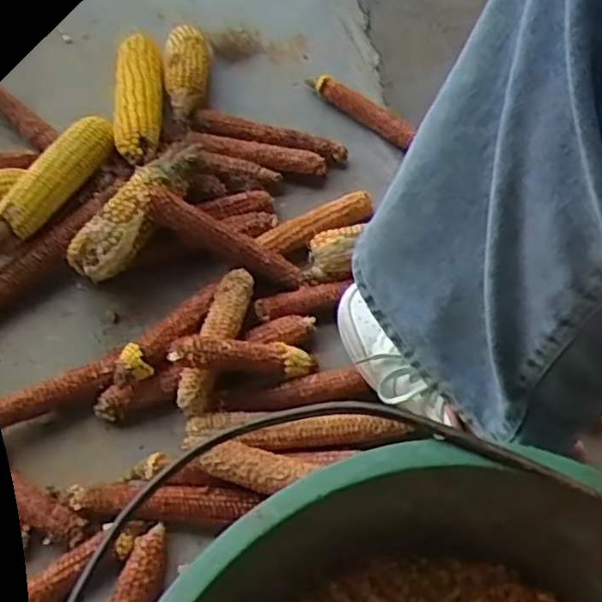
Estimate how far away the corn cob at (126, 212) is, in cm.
64.6
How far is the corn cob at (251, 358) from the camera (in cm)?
56.0
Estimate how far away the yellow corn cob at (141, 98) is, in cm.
73.6
